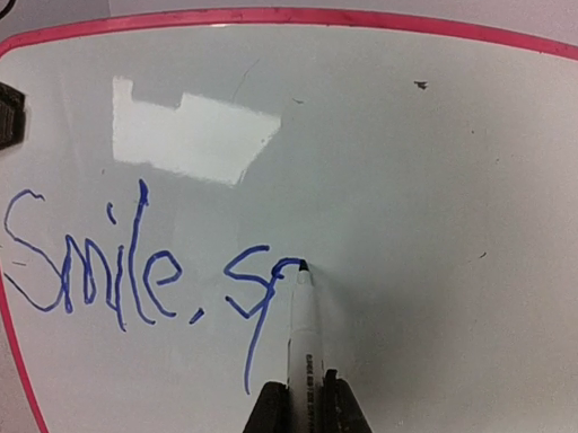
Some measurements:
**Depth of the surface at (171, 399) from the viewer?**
0.159m.

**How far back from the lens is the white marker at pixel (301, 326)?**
0.116m.

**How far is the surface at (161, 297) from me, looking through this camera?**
0.147m.

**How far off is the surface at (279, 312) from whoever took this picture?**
0.145m.

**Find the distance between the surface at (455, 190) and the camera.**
0.131m.

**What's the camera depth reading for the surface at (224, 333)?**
0.149m.

